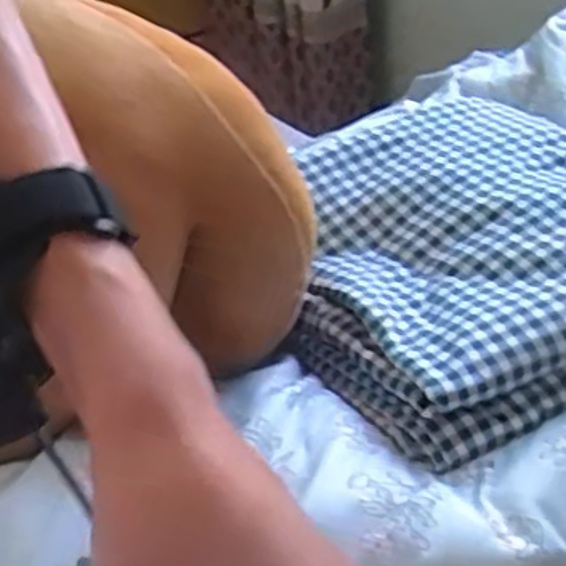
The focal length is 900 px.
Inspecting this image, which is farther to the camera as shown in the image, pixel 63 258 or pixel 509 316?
pixel 509 316

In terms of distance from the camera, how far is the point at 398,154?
27.98 inches

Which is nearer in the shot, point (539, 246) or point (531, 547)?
point (531, 547)

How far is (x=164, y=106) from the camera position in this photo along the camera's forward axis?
483mm

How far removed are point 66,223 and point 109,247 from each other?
0.64 inches

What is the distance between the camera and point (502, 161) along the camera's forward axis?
0.689 m

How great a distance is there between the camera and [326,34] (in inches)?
65.46

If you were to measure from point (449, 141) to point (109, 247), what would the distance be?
460mm

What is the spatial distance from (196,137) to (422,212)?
0.222 m

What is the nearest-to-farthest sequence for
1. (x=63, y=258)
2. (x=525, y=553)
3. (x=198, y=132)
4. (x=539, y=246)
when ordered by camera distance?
(x=63, y=258) → (x=525, y=553) → (x=198, y=132) → (x=539, y=246)

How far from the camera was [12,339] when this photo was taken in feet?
1.061

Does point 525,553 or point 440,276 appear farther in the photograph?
point 440,276

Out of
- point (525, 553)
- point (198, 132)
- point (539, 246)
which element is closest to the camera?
point (525, 553)

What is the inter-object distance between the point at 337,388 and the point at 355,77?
126.9 centimetres

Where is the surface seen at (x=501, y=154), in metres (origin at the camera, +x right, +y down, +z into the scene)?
(0.167, -0.098, 0.694)

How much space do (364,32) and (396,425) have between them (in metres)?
1.305

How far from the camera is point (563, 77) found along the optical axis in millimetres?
793

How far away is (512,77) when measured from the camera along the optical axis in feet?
2.696

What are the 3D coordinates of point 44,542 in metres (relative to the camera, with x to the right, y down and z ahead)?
(-0.117, 0.128, 0.443)

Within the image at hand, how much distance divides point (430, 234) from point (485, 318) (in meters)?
0.115

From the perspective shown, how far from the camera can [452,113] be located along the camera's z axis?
76.6cm

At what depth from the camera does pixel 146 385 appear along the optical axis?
0.937ft

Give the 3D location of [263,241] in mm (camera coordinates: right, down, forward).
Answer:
(-11, -23, 514)
